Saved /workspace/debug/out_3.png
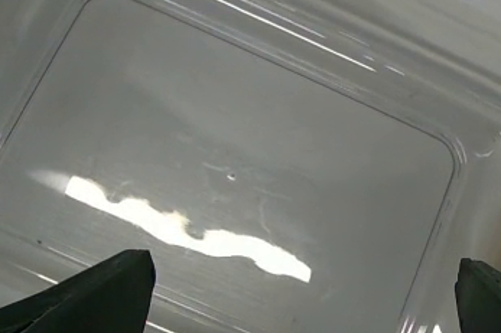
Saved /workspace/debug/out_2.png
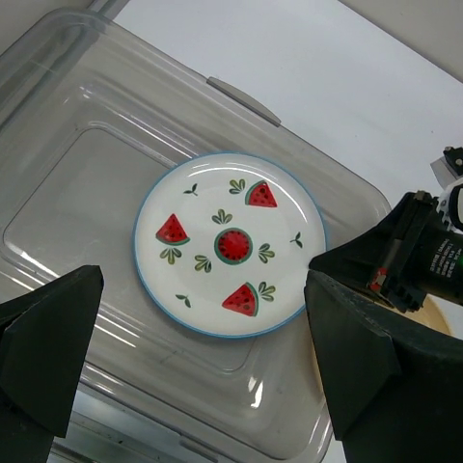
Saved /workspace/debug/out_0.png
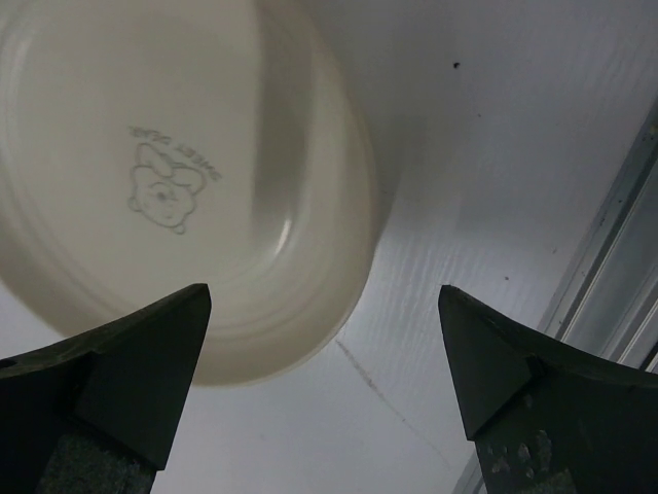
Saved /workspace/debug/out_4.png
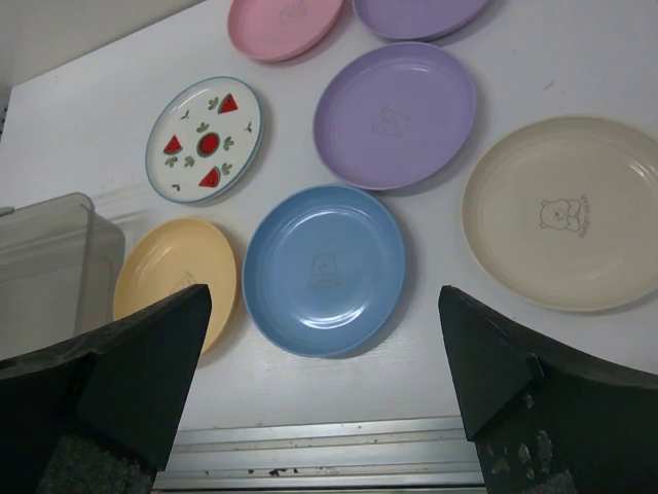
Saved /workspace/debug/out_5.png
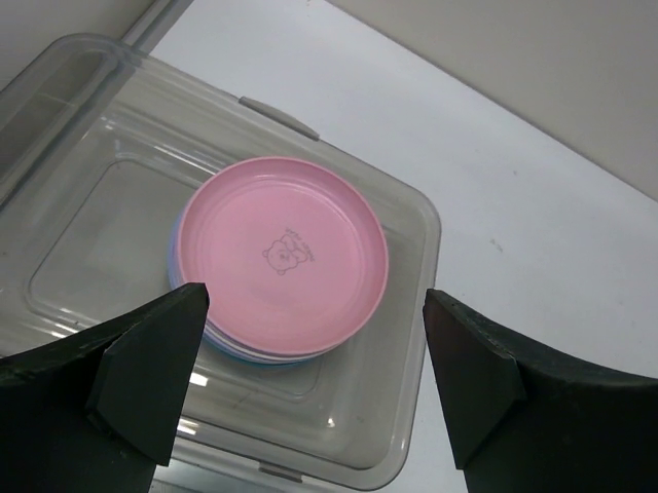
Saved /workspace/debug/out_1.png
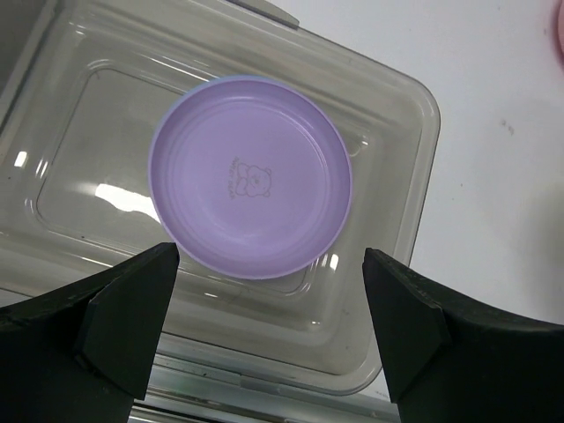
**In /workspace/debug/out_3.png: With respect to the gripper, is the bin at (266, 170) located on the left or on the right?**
Left.

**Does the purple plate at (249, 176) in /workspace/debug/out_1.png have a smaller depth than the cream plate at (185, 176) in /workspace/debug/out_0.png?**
No.

